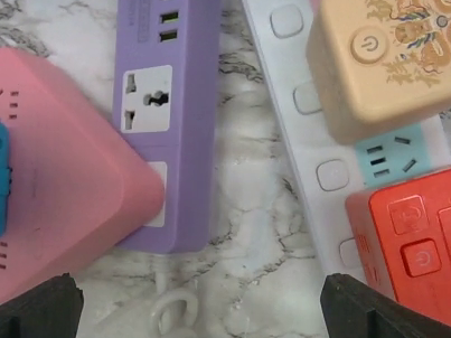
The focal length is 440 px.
<question>In a horizontally flipped copy of this image, which side of the pink triangular socket block near (84, 190) would the long white power strip be on, right or left?</question>
<answer>left</answer>
<question>Suppose the image is rotated so its left edge becomes the top edge. Would the pink triangular socket block near (84, 190) be below or above the long white power strip?</question>
<answer>above</answer>
<question>Pushing a blind up over this picture from the bottom, which disappears first: the long white power strip or the pink triangular socket block near (84, 190)?</question>
<answer>the pink triangular socket block</answer>
